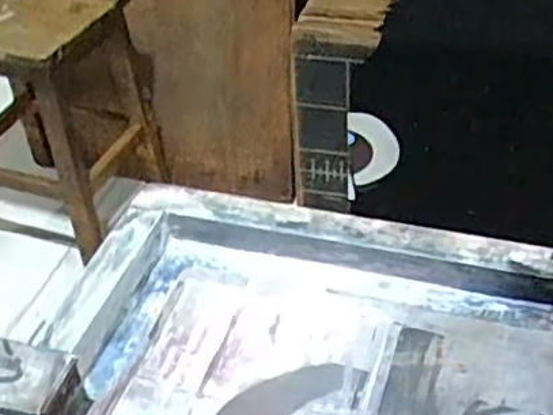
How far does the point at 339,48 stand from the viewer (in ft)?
4.314

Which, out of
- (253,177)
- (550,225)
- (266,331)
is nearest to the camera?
(266,331)

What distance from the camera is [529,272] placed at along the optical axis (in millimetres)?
611

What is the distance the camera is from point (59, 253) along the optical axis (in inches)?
73.12

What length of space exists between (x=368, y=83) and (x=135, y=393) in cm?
86.7

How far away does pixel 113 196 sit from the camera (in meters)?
2.276

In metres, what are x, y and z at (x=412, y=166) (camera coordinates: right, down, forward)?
(0.256, -0.077, 1.429)

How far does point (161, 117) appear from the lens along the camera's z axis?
1.798 meters

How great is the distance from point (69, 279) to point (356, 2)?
3.050 ft

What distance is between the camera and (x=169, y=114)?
1.793 m

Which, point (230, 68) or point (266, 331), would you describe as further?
point (230, 68)

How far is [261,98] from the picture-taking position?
5.855ft

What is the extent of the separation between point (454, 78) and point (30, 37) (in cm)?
77.2

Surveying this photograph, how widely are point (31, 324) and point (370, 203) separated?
78.6cm

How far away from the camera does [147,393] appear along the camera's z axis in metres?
0.597

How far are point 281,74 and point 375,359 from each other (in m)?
1.206

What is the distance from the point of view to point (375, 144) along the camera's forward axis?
1420 mm

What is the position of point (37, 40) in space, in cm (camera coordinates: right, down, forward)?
(-43.5, -30.6, 143.3)

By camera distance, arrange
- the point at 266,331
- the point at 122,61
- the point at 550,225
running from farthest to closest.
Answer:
1. the point at 122,61
2. the point at 550,225
3. the point at 266,331

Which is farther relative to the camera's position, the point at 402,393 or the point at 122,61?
the point at 122,61

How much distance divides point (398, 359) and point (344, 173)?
90.5cm

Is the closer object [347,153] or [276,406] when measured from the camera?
[276,406]

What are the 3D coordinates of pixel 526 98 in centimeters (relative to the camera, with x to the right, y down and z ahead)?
(42.4, -18.4, 127.6)
